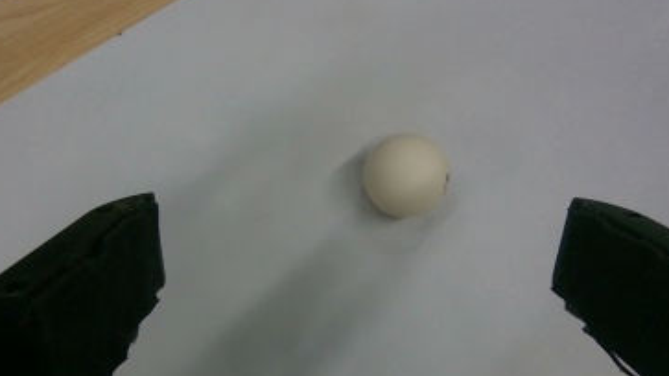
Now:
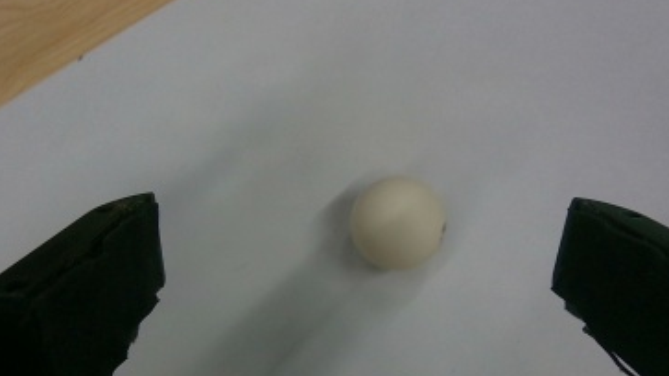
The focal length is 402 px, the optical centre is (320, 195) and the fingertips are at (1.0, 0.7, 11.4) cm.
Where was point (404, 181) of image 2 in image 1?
[413, 137]
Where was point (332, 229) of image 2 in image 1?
[346, 184]
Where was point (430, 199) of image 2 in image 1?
[435, 153]
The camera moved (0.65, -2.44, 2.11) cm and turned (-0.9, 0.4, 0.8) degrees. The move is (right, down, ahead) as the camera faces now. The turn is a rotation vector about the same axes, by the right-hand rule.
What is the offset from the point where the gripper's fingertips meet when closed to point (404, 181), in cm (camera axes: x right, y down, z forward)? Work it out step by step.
In image 1: (413, 137)
Lens distortion: small
Corrected for the turn = (413, 137) rotated by (0.9, -0.4, -0.8) degrees = (409, 129)
Disparity in y = 129 - 181 = -52 px
Pixels from centre = 129 - 195 = -66 px
Depth = (focal length × move down - pixels from centre × move ahead) / disparity = (402 × (-2.44) - (-66) × 2.11) / (-52) = (-980.88 - (-139.26)) / (-52) = -841.62 / (-52) = 16.2 cm
Right of the camera = (x - centre x) × depth / focal length = (404 - 320) × 16.2 / 402 = 3.4 cm
Down from the camera = (y - centre y) × depth / focal length = (181 - 195) × 16.2 / 402 = -0.6 cm
Offset = (right, down, depth) - fingertips = (3.4, -0.6, 16.2) - (1.0, 0.7, 11.4) = (2.4, -1.3, 4.8) cm
Would closing now pinch that exact spot? no
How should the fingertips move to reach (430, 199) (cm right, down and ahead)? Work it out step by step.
In image 1: (435, 153)
Lens distortion: small
Corrected for the turn = (435, 153) rotated by (0.9, -0.4, -0.8) degrees = (432, 145)
Disparity in y = 145 - 199 = -54 px
Pixels from centre = 145 - 195 = -50 px
Depth = (focal length × move down - pixels from centre × move ahead) / disparity = (402 × (-2.44) - (-50) × 2.11) / (-54) = (-980.88 - (-105.5)) / (-54) = -875.38 / (-54) = 16.2 cm
Right of the camera = (x - centre x) × depth / focal length = (430 - 320) × 16.2 / 402 = 4.4 cm
Down from the camera = (y - centre y) × depth / focal length = (199 - 195) × 16.2 / 402 = 0.2 cm
Offset = (right, down, depth) - fingertips = (4.4, 0.2, 16.2) - (1.0, 0.7, 11.4) = (3.4, -0.5, 4.8) cm
Would closing now pinch that exact spot? no
